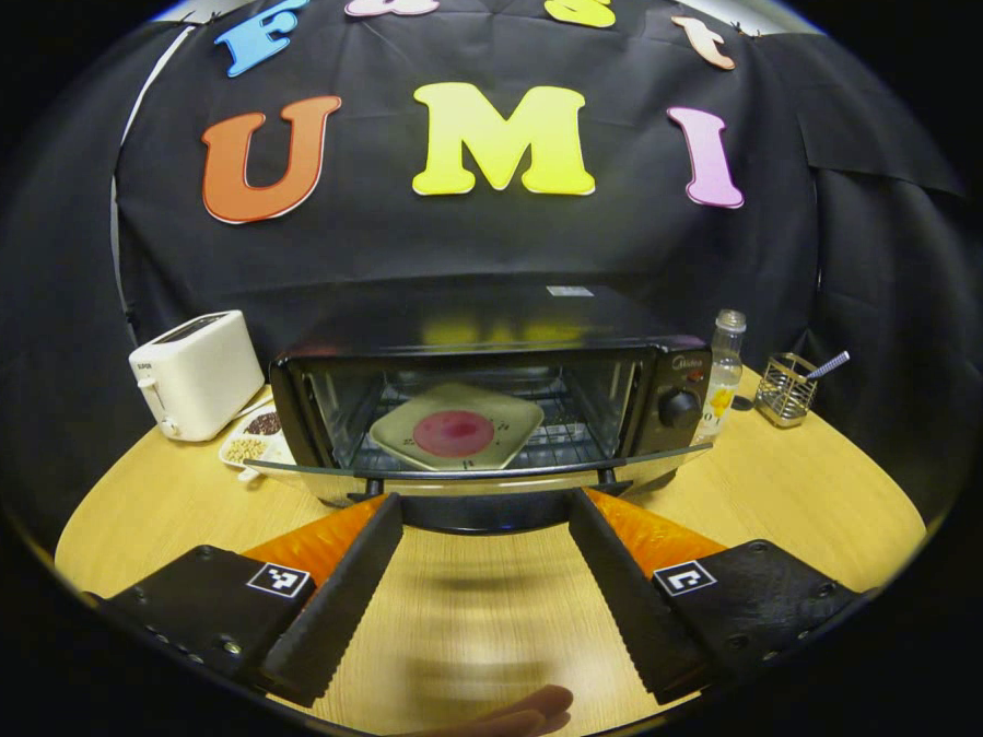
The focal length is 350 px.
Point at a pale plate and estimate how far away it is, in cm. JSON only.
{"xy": [515, 416], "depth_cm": 34.6}
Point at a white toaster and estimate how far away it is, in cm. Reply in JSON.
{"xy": [199, 374], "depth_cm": 35.0}
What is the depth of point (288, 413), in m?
0.226
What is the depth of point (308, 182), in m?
0.482
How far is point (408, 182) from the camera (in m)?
0.506
